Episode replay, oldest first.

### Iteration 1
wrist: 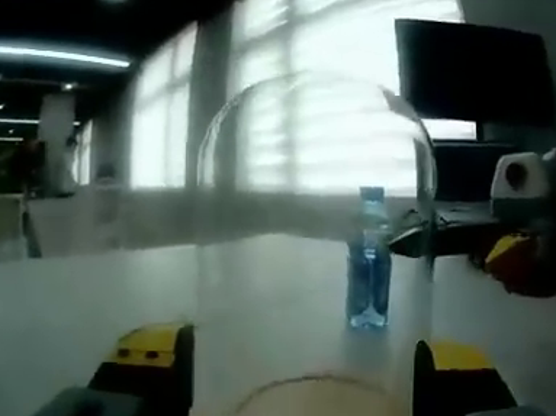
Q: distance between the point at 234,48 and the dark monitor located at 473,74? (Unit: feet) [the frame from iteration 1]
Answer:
6 feet

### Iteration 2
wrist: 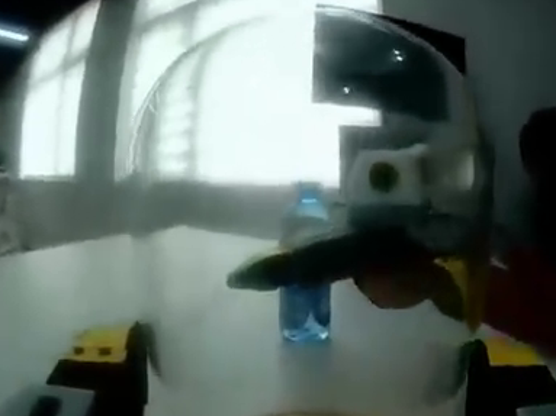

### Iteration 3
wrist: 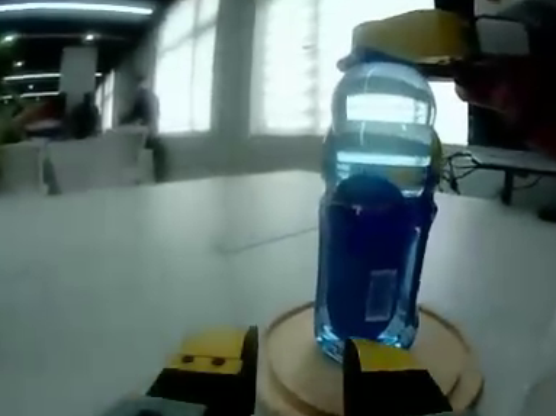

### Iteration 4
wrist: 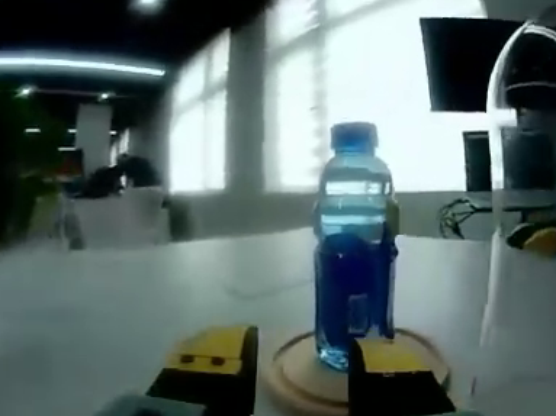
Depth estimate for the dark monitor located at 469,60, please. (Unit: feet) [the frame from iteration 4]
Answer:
3 feet
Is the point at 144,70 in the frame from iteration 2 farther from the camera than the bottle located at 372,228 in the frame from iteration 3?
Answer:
Yes
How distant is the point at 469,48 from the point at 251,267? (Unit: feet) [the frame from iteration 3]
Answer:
1 foot
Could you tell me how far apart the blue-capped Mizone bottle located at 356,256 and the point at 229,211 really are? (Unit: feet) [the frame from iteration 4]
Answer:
9 feet
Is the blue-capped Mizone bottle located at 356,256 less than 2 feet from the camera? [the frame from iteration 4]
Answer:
Yes
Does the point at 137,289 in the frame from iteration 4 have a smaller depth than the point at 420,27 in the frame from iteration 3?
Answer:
No
